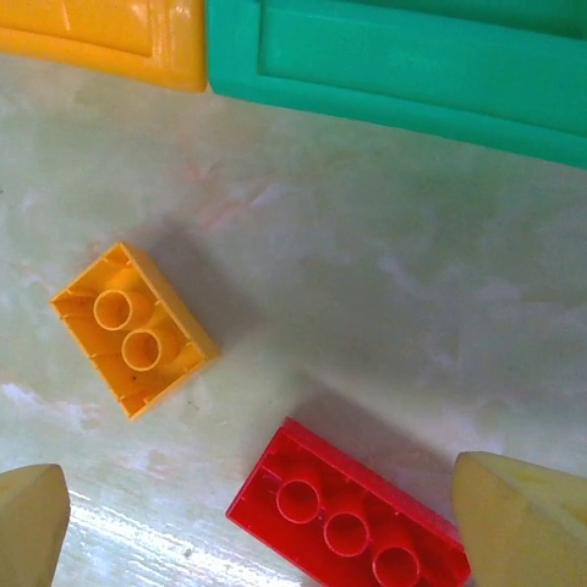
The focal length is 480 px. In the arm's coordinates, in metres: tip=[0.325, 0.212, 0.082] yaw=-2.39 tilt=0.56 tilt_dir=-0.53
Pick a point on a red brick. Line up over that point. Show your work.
Red brick: at (344, 524)
Spot straight below the gripper: (288, 432)
Error right in the image ≈ 0.016 m
Error up in the image ≈ -0.027 m
Image right, in the arm's axes = (cos(yaw), sin(yaw)) = (cos(-2.39), sin(-2.39)) = (-0.731, -0.683)
Image up, in the arm's axes = (-sin(yaw), cos(yaw)) = (0.683, -0.731)
Move = error right · image right + error up · image up = 0.016 · (-0.731, -0.683) + (-0.027) · (0.683, -0.731) = (-0.030, 0.009) m
Target = tip + move = (0.325, 0.212) + (-0.030, 0.009) = (0.295, 0.221) m
Distance to move = √((-0.030)² + 0.009²) = 0.031 m
Lined up already (within 0.02 m)? 0.031 ≥ 0.02, so no
